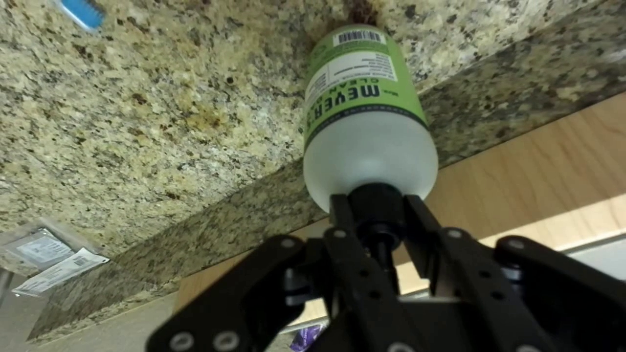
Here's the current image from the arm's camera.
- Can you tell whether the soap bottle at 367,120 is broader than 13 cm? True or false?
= false
